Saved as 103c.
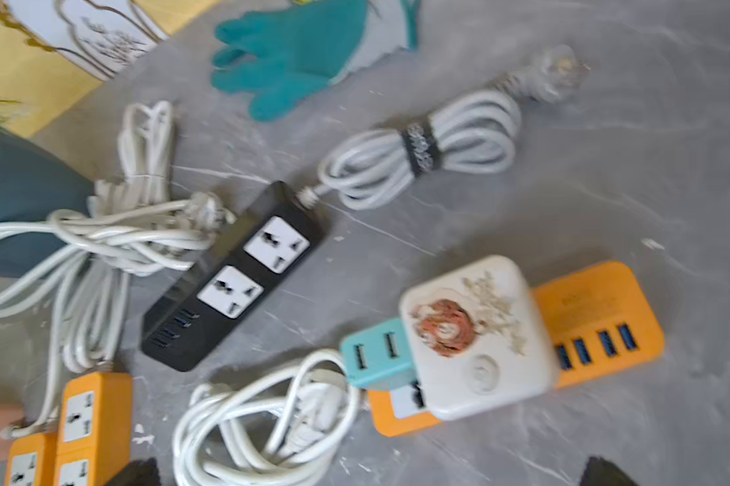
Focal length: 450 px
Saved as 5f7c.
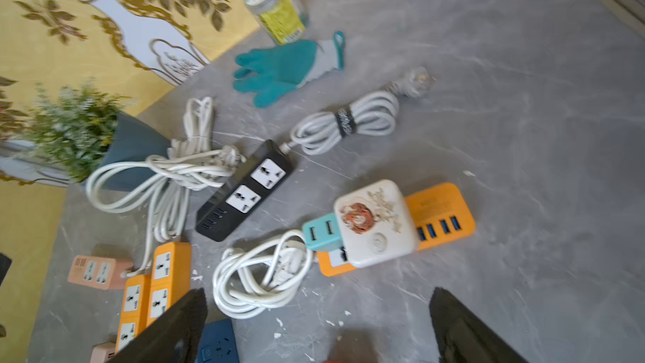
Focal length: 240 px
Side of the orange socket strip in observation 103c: right.
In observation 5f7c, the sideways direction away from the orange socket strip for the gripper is left.
